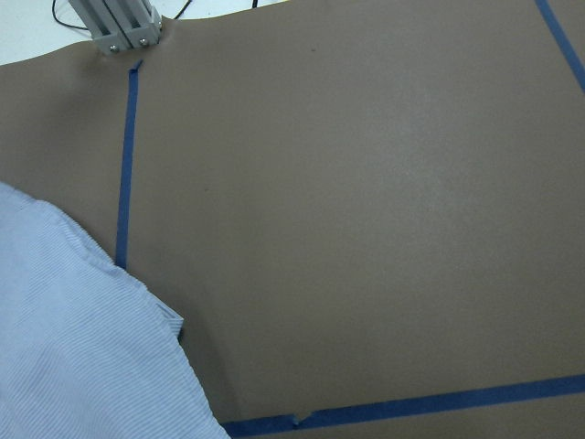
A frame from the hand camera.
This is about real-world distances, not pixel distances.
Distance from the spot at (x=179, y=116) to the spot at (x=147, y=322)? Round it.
8 in

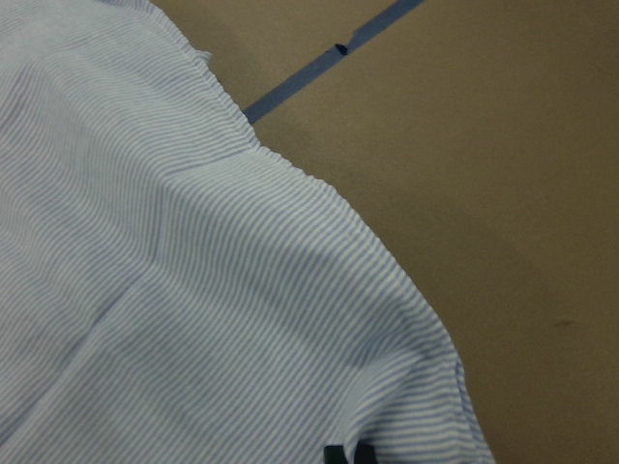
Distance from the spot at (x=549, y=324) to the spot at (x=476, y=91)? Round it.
4 in

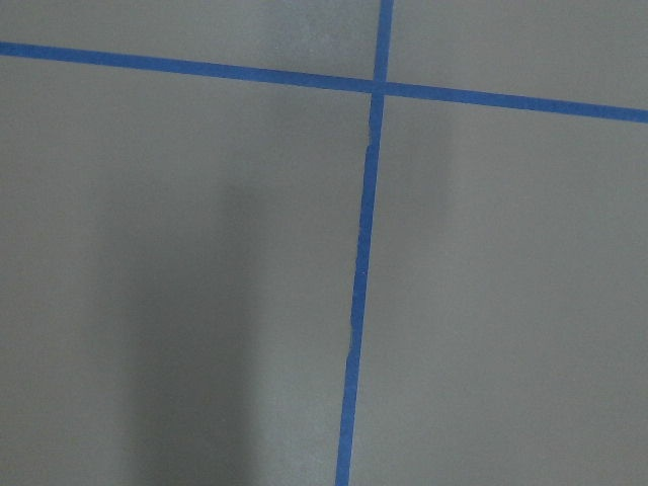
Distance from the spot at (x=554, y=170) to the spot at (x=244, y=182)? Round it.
9 in

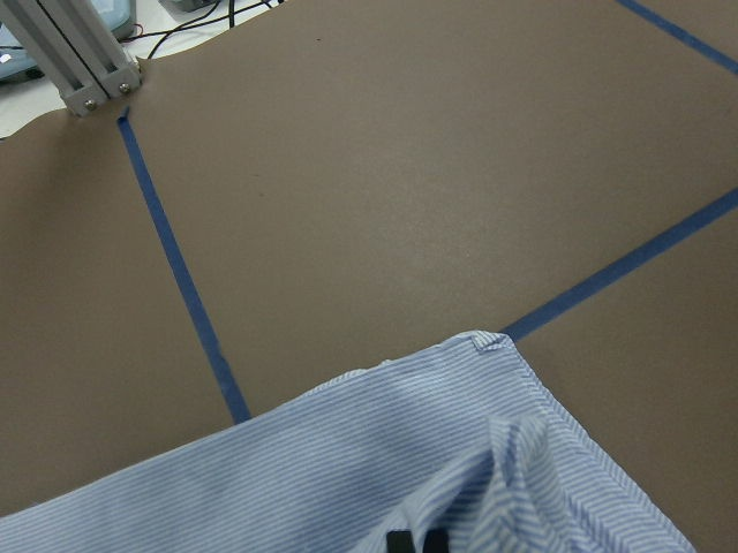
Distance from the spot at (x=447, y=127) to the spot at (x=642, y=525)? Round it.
11 in

